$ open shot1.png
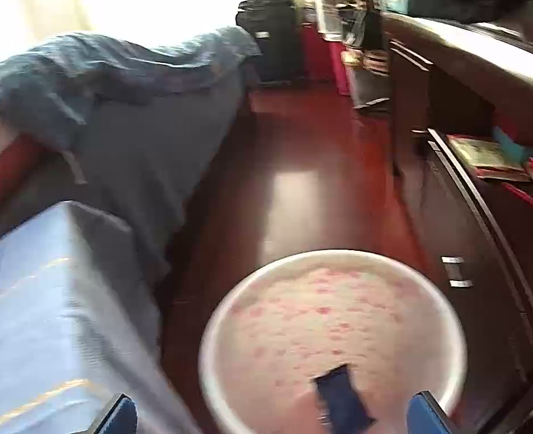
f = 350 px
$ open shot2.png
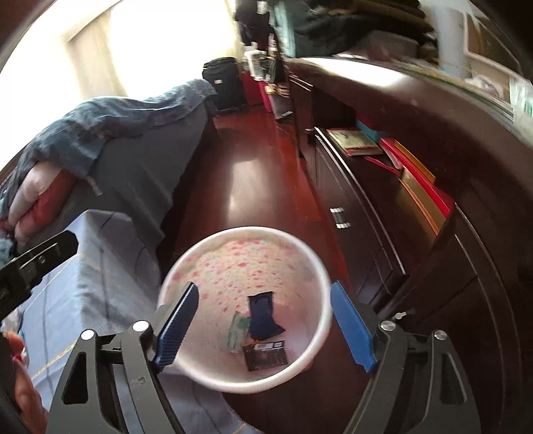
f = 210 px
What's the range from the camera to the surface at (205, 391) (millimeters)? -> 294
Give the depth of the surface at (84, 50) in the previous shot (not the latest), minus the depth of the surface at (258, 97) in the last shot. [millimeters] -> -1548
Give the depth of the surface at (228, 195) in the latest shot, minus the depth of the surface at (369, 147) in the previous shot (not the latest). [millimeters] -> -451
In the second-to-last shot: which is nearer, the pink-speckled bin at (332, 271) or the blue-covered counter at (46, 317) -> blue-covered counter
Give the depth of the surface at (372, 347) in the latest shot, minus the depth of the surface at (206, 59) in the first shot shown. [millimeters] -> -1136
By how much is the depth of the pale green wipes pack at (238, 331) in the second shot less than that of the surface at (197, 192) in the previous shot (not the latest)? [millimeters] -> 1003
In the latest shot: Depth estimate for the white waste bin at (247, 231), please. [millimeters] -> 294
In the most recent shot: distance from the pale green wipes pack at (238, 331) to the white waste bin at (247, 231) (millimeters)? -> 243
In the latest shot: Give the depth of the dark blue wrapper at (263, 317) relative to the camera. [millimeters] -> 394
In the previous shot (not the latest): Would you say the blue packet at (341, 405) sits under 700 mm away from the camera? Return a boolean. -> true
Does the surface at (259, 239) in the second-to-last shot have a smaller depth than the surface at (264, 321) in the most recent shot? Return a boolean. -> false
